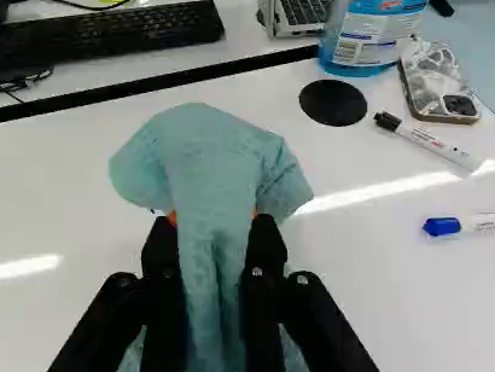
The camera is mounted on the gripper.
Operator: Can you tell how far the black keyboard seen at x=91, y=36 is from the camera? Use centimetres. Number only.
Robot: 45.7
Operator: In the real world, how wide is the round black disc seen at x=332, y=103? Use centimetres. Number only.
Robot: 8.8
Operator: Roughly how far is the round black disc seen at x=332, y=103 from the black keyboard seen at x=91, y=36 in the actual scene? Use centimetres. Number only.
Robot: 38.1
